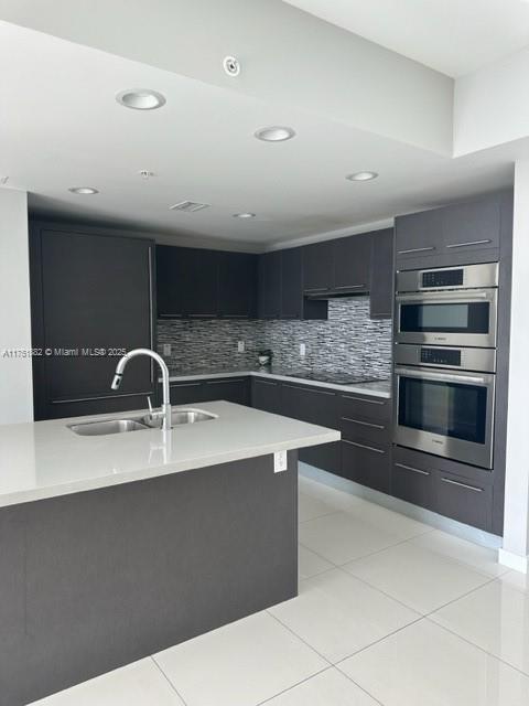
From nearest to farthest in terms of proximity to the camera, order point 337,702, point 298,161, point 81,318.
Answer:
1. point 337,702
2. point 298,161
3. point 81,318

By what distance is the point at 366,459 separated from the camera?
12.7 ft

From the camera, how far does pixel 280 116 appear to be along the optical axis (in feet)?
6.72

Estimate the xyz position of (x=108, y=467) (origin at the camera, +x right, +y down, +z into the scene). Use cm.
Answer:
(-59, 43, 182)

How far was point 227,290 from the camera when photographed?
17.3 ft

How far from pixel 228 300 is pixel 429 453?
2759 millimetres

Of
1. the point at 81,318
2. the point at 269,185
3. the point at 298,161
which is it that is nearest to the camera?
the point at 298,161

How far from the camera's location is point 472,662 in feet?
6.68

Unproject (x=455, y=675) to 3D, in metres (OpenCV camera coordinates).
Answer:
(0.78, 1.31, 1.96)

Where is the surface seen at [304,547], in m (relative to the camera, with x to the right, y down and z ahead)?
(0.26, 1.25, 3.09)

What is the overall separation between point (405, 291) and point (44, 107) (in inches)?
99.2

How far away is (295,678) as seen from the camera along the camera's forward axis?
194 cm

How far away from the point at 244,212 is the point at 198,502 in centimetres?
253

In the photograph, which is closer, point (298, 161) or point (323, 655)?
point (323, 655)

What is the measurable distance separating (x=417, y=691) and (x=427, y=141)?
249 centimetres

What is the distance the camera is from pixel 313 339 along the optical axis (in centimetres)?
527

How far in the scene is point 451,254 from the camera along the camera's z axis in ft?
10.4

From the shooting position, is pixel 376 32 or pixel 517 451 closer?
pixel 376 32

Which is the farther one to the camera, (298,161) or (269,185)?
(269,185)

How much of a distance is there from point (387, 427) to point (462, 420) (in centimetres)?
66

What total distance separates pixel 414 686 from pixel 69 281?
3.47m

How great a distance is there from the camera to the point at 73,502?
6.33ft

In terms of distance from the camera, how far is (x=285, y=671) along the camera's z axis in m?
1.99
